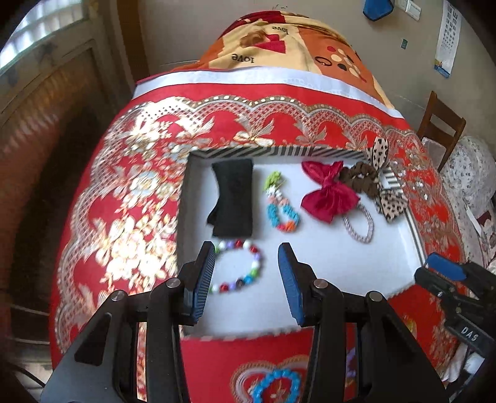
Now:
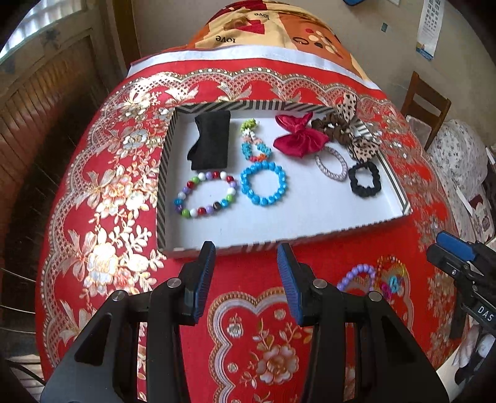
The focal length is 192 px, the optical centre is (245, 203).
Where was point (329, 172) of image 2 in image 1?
[356, 235]
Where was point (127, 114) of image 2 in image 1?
[134, 147]
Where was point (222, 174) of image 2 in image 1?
[246, 243]
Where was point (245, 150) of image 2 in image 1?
[271, 214]
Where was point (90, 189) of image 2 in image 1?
[98, 241]
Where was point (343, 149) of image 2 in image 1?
[370, 202]
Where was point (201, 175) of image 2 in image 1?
[222, 244]
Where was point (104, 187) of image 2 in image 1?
[113, 241]
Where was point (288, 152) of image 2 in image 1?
[317, 216]
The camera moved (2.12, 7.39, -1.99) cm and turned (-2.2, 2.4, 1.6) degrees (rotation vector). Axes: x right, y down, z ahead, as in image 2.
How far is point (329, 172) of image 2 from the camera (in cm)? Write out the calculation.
In image 1: (356, 235)
Lens distortion: too large to triangulate
Depth ≈ 25.1 cm
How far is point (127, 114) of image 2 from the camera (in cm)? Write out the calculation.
In image 1: (134, 147)
Lens distortion: too large to triangulate
Depth ≈ 30.7 cm
